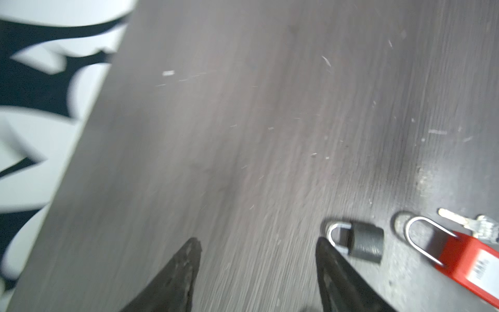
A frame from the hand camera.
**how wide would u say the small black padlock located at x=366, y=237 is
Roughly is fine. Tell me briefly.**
To grasp the small black padlock located at x=366, y=237, the gripper must open about 3cm.

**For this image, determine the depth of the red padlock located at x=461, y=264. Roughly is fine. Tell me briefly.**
Seen from the camera, the red padlock located at x=461, y=264 lies at a depth of 15cm.

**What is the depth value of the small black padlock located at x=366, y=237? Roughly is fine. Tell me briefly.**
The z-distance from the camera to the small black padlock located at x=366, y=237 is 18cm.

